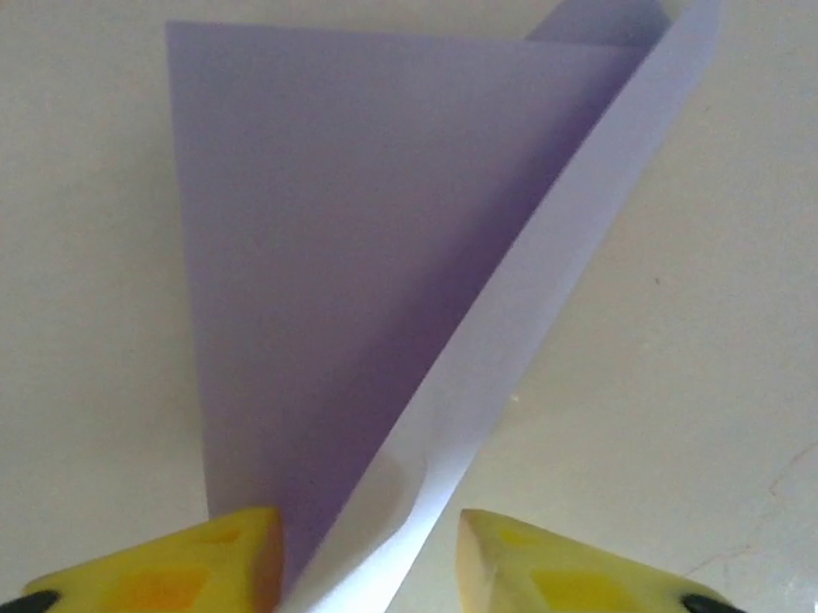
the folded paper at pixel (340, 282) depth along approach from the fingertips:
0.7 inches
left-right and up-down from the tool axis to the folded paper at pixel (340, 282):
0.2 inches to the left, 1.5 inches up
